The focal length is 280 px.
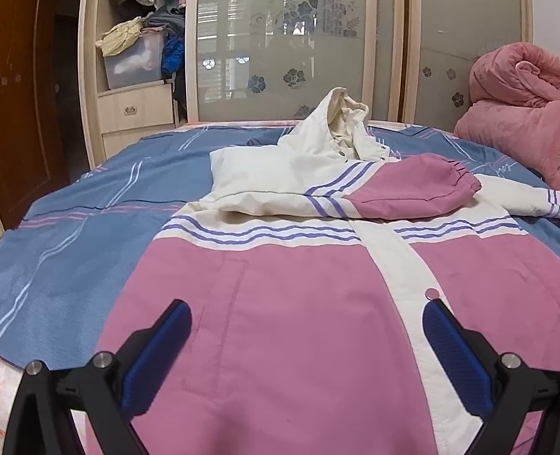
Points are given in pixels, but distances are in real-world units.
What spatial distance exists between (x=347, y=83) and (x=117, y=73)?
110.5 cm

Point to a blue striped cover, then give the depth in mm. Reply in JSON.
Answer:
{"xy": [75, 222], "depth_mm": 367}

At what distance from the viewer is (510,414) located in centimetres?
4.0

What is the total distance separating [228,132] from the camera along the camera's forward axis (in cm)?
89.1

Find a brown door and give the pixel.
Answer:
(11, 83)

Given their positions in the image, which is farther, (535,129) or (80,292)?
(535,129)

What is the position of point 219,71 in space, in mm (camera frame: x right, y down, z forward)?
(-268, -654, 1052)

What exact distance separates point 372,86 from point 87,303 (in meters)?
1.254

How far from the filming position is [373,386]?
166mm

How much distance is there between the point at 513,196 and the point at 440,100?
38.68 inches

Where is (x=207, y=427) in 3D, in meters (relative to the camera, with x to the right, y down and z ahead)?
(-0.049, 0.126, 0.143)

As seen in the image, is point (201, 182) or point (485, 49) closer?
point (201, 182)

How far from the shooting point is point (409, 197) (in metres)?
0.372

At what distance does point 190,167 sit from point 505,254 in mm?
548

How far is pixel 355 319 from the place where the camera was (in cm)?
21.1

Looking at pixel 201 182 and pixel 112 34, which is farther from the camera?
pixel 112 34

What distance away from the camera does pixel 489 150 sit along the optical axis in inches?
27.99

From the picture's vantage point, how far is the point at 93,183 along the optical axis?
0.507m

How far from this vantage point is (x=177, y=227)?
295mm

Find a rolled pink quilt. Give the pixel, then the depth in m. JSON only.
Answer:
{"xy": [531, 111], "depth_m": 0.615}
